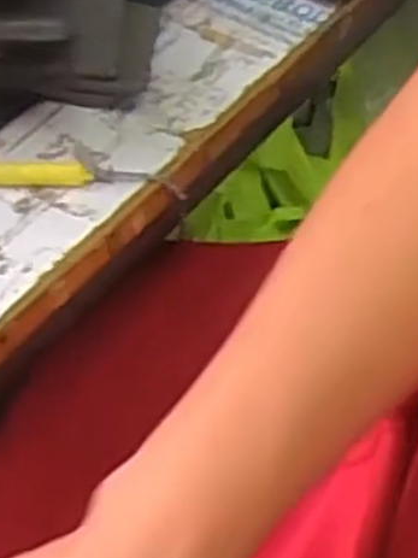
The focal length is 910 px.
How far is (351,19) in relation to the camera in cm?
57.4

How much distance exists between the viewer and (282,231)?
1069 mm

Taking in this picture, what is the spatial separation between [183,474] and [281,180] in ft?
2.564

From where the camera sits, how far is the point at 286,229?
106.5 cm

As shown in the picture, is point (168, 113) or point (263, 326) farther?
point (168, 113)

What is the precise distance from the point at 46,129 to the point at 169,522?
0.276 m

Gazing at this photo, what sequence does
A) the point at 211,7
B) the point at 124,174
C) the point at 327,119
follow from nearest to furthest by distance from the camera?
the point at 124,174, the point at 211,7, the point at 327,119

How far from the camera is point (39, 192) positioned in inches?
17.97

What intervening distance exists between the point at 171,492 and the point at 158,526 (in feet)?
0.038

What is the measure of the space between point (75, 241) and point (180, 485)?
184 mm

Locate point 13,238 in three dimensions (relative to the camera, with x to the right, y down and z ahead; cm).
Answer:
(-9.4, -2.0, 44.0)

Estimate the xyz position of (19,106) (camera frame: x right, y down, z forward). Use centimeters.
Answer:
(-10.5, -9.4, 51.1)

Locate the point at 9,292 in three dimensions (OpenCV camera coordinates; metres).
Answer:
(-0.091, 0.006, 0.411)

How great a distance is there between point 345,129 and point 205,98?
552 mm

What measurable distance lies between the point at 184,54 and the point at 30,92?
94 millimetres

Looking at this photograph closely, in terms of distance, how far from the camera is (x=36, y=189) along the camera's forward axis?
18.02 inches

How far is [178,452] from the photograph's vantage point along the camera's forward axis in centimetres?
28.9

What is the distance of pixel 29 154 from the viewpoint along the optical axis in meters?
0.479

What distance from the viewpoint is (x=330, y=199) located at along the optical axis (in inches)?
11.98

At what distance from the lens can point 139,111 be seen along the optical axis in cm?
49.5

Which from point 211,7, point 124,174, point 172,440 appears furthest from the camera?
point 211,7

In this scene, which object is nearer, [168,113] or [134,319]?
[168,113]
